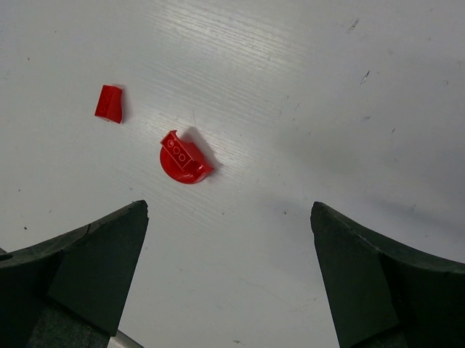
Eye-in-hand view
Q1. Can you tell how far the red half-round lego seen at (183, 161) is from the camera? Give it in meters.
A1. 0.251

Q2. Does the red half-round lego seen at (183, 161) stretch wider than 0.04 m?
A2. Yes.

